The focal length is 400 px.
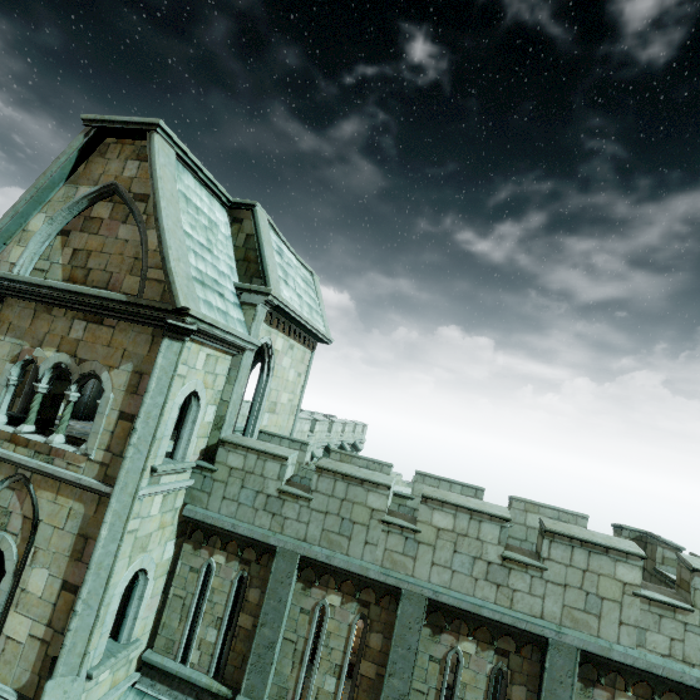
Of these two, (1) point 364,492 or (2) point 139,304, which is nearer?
(2) point 139,304

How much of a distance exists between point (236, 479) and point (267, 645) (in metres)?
3.90

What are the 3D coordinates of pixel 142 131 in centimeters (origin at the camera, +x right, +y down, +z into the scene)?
(-517, -548, 1010)

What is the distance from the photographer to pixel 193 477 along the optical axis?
11177mm

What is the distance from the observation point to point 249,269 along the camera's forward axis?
12785mm

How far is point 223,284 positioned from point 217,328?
2034mm

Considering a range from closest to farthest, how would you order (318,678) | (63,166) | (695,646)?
(695,646) → (318,678) → (63,166)

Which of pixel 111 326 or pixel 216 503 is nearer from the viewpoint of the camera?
pixel 111 326

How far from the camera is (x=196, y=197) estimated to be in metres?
11.5

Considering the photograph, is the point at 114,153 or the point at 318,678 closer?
the point at 318,678

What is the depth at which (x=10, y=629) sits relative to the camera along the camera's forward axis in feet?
29.5

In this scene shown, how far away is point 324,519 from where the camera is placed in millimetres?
10151

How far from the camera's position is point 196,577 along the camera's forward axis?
10827 millimetres

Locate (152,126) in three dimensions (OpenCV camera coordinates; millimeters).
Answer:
(-4850, -5521, 9940)

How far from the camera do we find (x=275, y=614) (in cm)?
994

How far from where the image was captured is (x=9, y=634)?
29.4 feet

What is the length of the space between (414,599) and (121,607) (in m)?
9.67

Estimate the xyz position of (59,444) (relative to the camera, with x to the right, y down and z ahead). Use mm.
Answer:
(-6720, 2186, 9610)

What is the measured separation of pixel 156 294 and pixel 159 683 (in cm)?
972

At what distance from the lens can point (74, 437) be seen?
42.1ft

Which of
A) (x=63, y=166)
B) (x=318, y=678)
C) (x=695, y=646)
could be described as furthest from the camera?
(x=63, y=166)

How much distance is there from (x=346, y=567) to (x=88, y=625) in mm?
5474

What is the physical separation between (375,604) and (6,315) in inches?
468
